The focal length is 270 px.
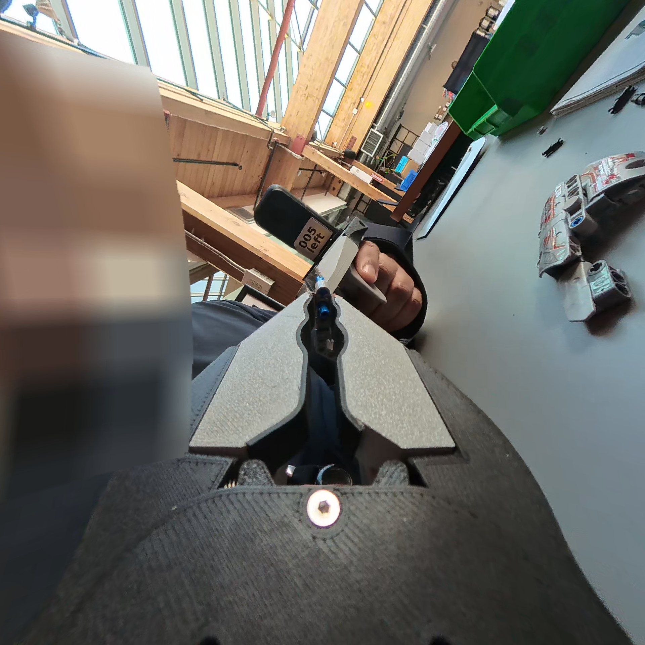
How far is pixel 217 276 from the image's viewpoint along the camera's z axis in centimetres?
482.9

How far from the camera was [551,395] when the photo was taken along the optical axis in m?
0.112

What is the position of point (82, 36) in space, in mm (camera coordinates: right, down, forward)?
(-2374, -2826, 2673)

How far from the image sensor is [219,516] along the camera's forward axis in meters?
0.049

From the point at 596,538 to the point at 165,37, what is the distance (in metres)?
5.352

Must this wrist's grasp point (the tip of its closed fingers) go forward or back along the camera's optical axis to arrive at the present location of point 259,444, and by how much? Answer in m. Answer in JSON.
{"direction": "back", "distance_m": 0.088}

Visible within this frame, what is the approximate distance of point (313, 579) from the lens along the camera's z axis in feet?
0.136

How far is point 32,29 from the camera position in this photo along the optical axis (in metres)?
1.921

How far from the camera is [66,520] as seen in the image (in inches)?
7.29

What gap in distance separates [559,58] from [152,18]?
4.947 m

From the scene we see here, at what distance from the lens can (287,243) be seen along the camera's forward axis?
292 millimetres

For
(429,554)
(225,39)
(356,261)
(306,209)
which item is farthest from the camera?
(225,39)

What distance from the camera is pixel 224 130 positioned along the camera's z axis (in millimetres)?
3863

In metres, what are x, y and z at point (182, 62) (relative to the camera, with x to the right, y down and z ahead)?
(-1.913, -3.553, 3.700)

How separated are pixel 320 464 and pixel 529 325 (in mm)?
180

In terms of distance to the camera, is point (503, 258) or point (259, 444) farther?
point (503, 258)

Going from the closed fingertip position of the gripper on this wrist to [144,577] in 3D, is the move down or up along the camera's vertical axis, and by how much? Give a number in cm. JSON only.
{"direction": "down", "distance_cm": 5.3}

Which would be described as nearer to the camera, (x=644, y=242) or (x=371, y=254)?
(x=644, y=242)

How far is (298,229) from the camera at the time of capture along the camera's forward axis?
0.285 m

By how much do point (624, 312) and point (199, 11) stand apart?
5.694m

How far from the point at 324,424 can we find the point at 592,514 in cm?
20.5

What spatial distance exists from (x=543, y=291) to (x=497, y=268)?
0.225 ft

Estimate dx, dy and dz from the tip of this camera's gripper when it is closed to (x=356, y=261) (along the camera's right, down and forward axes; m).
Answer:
(0.027, -0.034, 0.060)

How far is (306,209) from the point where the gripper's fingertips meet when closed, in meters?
0.160

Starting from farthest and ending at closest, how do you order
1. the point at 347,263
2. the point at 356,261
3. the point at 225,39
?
1. the point at 225,39
2. the point at 356,261
3. the point at 347,263

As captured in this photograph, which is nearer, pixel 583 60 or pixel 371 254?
pixel 371 254

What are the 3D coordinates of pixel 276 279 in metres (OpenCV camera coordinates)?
(-0.187, -0.174, 1.098)
